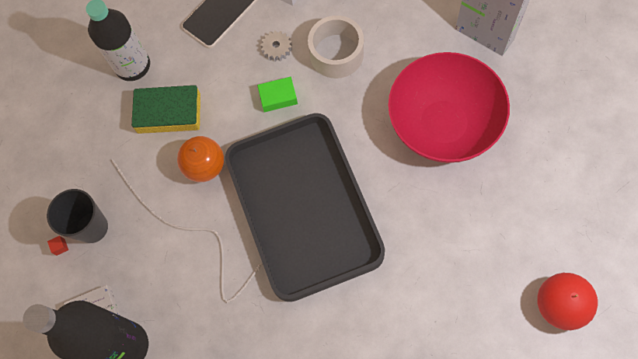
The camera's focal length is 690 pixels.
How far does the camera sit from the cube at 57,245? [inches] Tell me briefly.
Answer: I'd say 42.6 inches.
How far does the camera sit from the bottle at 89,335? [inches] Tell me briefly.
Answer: I'd say 33.2 inches.
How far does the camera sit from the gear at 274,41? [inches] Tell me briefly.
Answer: I'd say 46.8 inches.
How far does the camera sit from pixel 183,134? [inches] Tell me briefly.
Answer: I'd say 45.5 inches.
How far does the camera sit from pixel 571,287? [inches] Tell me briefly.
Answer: I'd say 37.9 inches.
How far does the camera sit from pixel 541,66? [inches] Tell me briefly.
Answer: I'd say 45.6 inches.
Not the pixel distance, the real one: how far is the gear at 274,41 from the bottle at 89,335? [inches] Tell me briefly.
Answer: They're about 23.1 inches apart.
